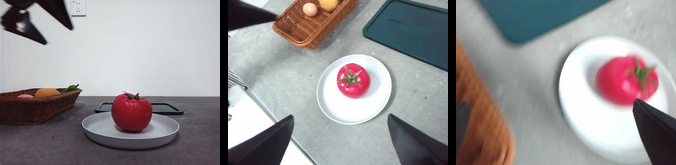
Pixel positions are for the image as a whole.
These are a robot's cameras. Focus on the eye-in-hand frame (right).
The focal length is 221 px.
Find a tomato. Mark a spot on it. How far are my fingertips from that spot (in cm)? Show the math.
Where the fingertips would meet: at (554, 106), depth ≈ 12.3 cm
Tomato: at (626, 80), depth ≈ 28.5 cm
Ahead = object depth − fingertip depth = 28.5 − 12.3 = 16.2 cm
Right of the fingertips ≈ 9.4 cm
Down from the fingertips ≈ 0.5 cm
Total distance = √(ahead² + right² + down²) = √(16.2² + 9.4² + 0.5²) = 18.7 cm
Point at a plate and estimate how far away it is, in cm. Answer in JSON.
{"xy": [578, 97], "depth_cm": 33.1}
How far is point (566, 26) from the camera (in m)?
0.39
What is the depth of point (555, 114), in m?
0.32
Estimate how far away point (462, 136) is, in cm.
11.4
